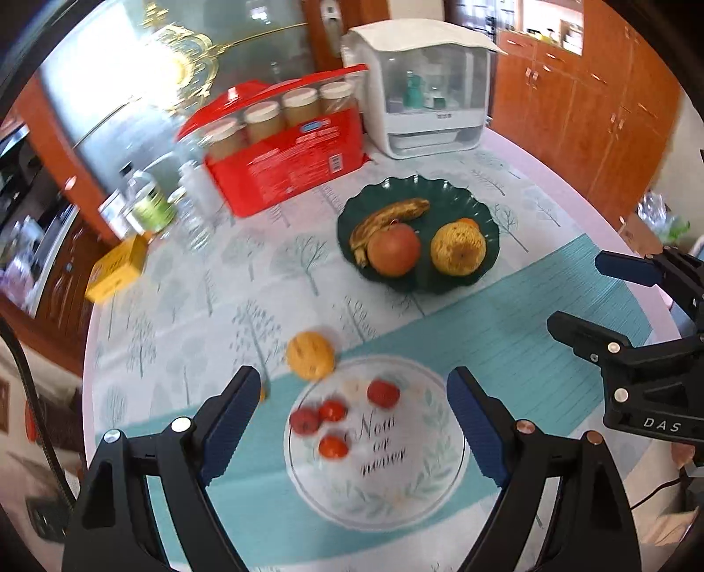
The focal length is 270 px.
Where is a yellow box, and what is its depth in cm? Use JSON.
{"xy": [118, 269], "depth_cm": 41.0}
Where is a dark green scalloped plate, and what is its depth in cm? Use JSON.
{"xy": [451, 203], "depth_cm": 39.7}
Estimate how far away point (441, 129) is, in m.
0.429
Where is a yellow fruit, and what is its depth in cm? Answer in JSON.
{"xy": [309, 352], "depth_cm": 26.5}
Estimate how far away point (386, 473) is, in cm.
23.4
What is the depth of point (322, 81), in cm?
33.4
